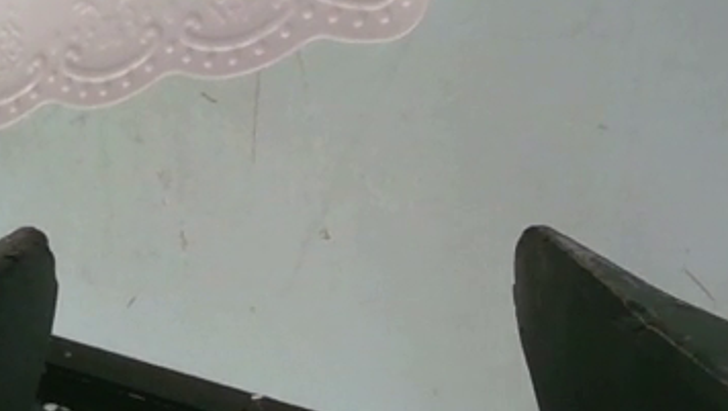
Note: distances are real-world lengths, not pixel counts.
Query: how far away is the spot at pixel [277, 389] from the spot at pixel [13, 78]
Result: 155 mm or so.
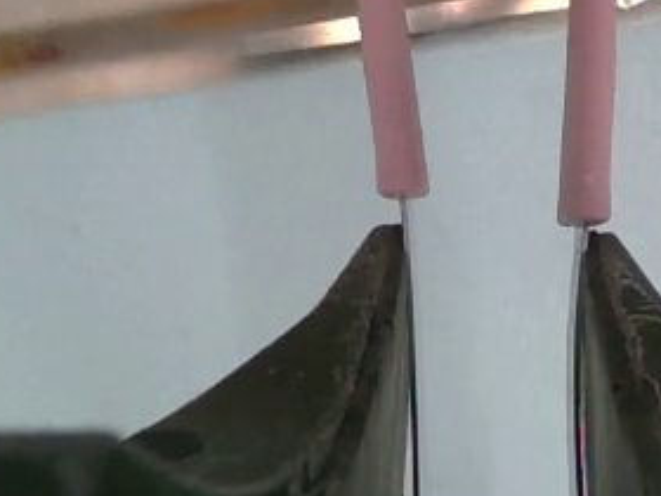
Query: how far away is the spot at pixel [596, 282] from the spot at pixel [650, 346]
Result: 20 mm or so.
